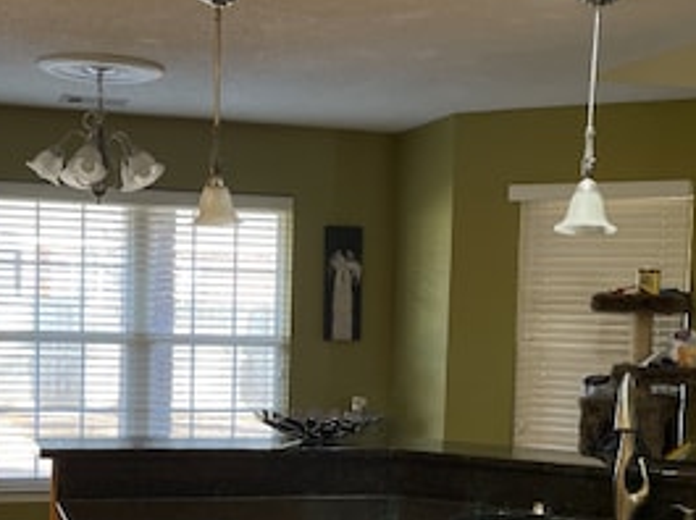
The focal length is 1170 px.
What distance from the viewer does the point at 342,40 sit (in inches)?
165

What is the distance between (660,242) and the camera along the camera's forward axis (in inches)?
207

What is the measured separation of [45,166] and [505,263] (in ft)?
7.53

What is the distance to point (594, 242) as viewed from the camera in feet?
17.6

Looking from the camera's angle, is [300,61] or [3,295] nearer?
[300,61]

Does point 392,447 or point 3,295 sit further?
point 3,295

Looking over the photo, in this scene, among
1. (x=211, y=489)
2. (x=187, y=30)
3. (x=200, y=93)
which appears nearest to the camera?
(x=211, y=489)

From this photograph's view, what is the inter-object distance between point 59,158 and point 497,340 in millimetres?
2310

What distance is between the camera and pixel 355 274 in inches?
245

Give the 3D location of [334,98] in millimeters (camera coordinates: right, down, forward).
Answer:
(-64, -710, 5324)

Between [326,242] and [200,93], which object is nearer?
[200,93]

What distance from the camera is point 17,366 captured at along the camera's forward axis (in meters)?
5.70

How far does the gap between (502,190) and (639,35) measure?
162 centimetres

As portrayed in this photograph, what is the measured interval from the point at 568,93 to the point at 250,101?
1.42 m

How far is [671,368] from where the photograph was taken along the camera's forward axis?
15.9ft

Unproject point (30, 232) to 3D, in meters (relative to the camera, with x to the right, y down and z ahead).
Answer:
(-1.57, -0.13, 5.74)

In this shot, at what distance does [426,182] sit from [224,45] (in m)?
1.86

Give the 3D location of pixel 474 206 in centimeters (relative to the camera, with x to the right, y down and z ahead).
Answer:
(59, -24, 558)

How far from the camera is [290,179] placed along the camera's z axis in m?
6.16

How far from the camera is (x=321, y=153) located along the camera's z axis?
6218 millimetres

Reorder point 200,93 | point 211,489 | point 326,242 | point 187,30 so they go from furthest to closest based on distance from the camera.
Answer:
point 326,242, point 200,93, point 187,30, point 211,489

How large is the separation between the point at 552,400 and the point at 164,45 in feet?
8.00

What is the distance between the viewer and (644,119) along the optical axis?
5.29 meters
